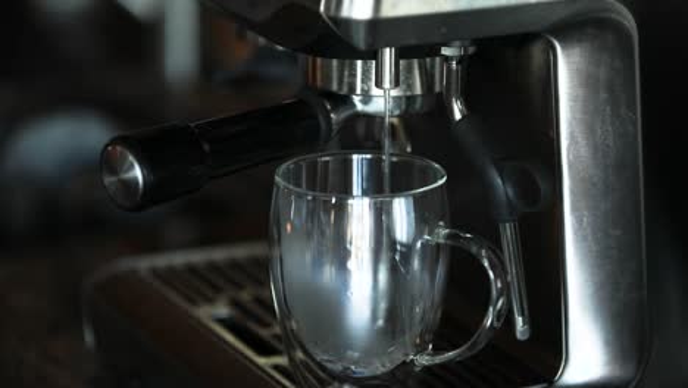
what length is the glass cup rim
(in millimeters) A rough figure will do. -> 81mm
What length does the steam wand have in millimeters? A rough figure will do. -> 143mm
